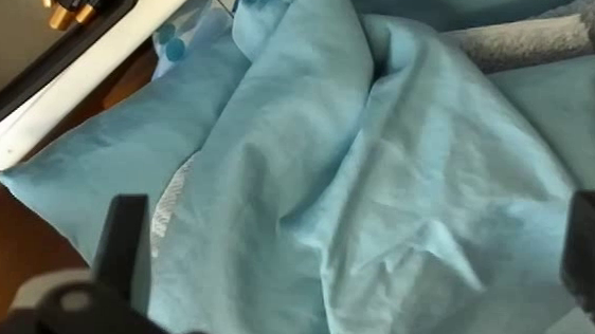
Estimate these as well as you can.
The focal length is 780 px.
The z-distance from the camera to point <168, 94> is 19in.
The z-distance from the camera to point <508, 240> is 17in.
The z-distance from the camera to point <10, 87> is 21in.
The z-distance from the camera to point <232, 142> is 17in.
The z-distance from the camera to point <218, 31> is 21in.
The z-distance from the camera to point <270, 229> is 17in.
